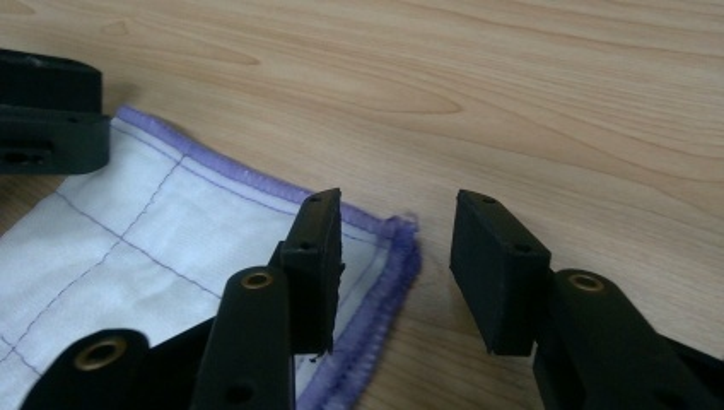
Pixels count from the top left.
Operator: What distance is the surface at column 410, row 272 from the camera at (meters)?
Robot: 0.120
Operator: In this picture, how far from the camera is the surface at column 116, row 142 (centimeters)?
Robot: 15.9
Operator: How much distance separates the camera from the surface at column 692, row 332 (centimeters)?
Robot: 10.0
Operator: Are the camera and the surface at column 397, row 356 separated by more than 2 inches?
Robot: yes
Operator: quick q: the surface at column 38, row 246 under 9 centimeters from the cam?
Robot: no
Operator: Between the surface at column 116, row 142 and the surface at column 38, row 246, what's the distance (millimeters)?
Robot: 51
